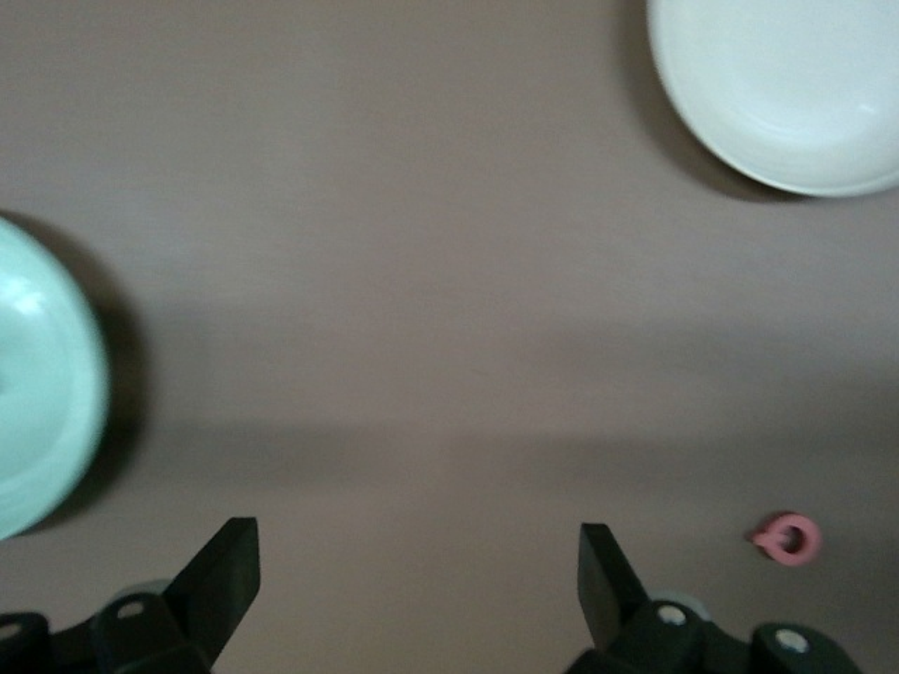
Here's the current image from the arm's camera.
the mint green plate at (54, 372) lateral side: left
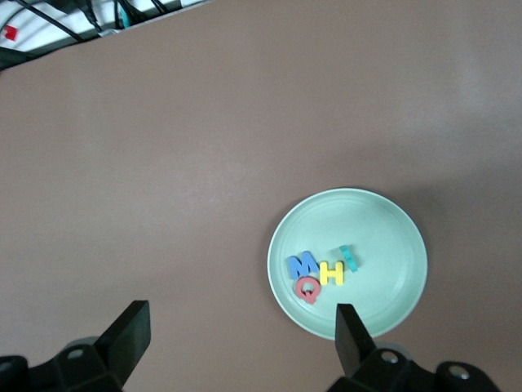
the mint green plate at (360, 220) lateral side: right
